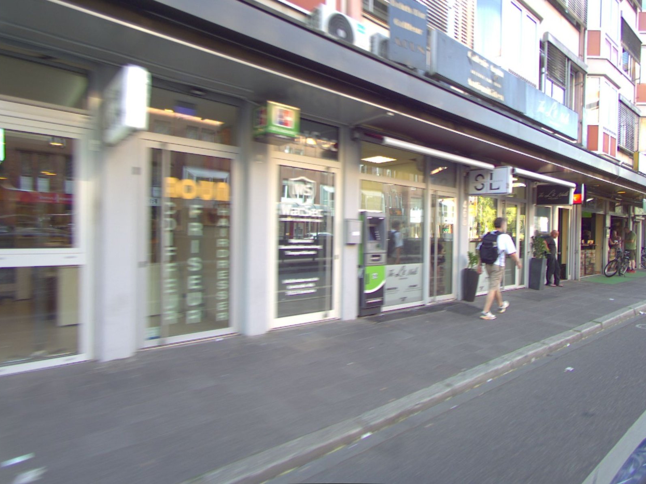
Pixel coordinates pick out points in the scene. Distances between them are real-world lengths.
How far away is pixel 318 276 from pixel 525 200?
7.36 m

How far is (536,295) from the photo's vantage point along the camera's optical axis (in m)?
9.18

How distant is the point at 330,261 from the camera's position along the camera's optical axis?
6.48 m

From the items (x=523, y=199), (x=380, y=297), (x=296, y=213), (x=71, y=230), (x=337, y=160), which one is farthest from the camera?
(x=523, y=199)

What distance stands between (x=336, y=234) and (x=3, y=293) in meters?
7.01

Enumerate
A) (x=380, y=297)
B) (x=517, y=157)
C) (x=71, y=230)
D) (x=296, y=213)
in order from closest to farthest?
(x=71, y=230), (x=296, y=213), (x=380, y=297), (x=517, y=157)

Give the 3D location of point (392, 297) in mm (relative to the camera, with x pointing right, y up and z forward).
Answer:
(1248, -951, 7095)

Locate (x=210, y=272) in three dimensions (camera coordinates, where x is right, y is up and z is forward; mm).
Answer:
(-1752, -455, 6356)

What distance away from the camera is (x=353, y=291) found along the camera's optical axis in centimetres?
642

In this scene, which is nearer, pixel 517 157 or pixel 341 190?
pixel 341 190

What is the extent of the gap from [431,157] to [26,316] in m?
7.20

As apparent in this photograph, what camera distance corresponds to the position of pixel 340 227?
633 centimetres

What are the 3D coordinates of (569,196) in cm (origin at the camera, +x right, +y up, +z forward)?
(716, 127, 1132)

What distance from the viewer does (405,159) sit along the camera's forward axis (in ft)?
27.0

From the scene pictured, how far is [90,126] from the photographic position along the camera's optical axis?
4.13 m

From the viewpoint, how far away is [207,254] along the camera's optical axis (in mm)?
6409

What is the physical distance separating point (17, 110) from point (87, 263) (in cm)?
149

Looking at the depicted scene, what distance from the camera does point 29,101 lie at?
3.86m

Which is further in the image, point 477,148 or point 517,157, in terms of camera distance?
point 517,157

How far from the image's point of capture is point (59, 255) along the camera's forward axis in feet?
13.2

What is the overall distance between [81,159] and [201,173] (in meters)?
2.45

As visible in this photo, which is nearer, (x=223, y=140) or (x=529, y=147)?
(x=223, y=140)

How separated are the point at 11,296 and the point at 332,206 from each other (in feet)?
19.9
